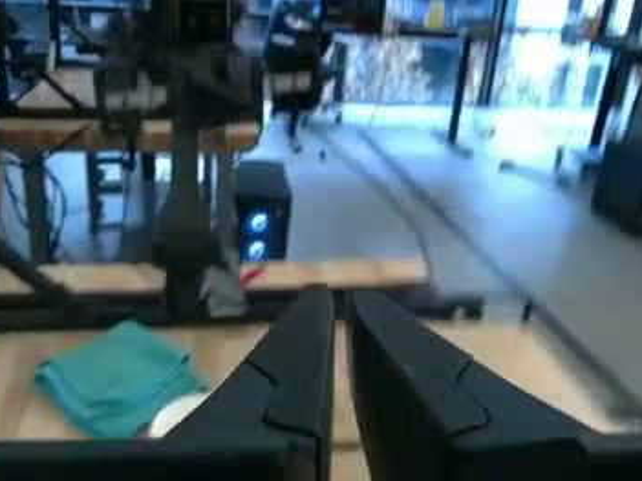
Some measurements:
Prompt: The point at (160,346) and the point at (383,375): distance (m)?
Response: 0.70 meters

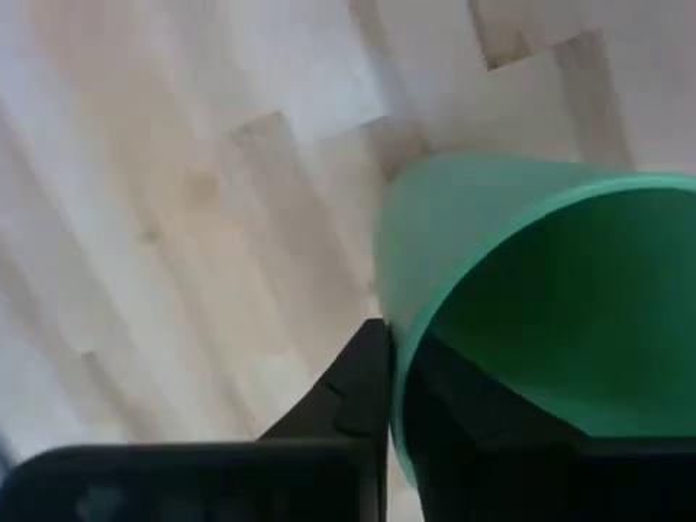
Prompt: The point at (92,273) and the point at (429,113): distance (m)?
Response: 0.20 meters

